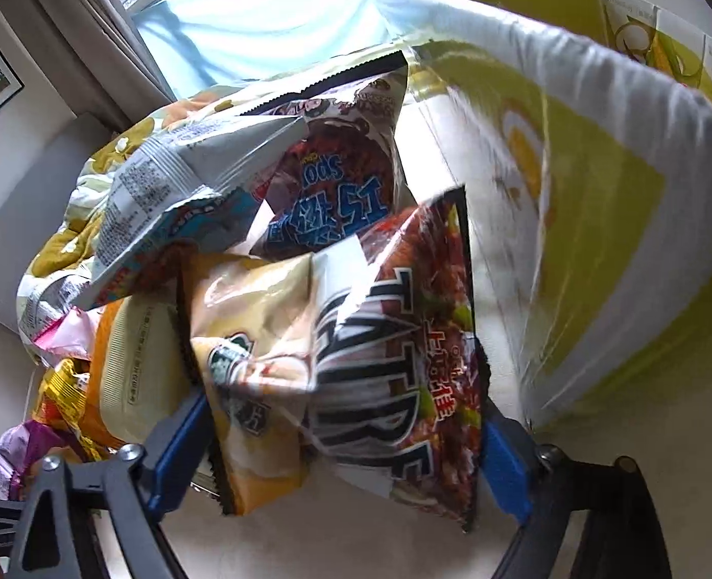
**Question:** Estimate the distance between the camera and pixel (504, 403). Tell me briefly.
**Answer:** Looks like 113 mm.

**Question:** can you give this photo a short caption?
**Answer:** robot gripper among snack packets

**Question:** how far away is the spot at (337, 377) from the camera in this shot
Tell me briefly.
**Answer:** It's roughly 65 mm from the lens.

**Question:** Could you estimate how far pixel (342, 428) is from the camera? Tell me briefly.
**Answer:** Roughly 64 mm.

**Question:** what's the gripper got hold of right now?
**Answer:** a shiny snack bag

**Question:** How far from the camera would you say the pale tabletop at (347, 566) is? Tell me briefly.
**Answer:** It's about 92 mm away.

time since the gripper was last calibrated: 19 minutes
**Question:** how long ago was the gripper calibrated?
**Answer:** it was last calibrated 19 minutes ago.

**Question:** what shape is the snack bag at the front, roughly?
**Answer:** a puffy rectangle

